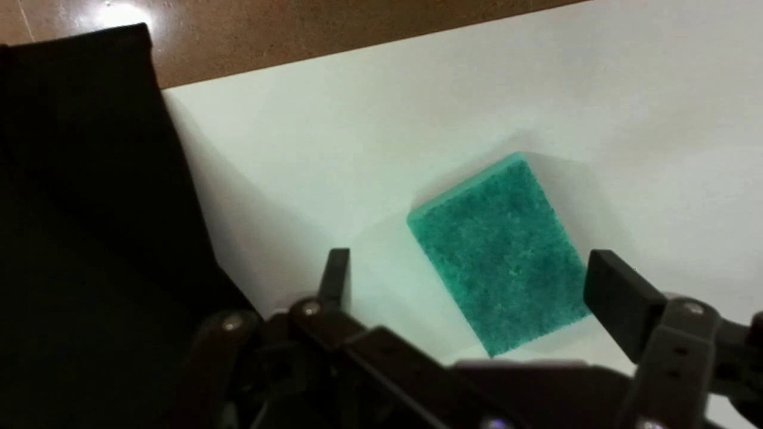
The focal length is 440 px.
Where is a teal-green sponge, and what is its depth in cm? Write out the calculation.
Location: (489, 231)
Endpoints: (461, 183), (545, 334)
Apparent size = √((545 - 461)² + (334 - 183)²) = 173 px
Real size ≈ 8.6 cm
Distance = focal length × real size / apparent size = 440 × 8.6 / 173 = 21.9 cm
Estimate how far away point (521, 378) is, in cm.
9.2
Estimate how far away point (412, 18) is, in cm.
89.4
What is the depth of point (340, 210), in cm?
22.5
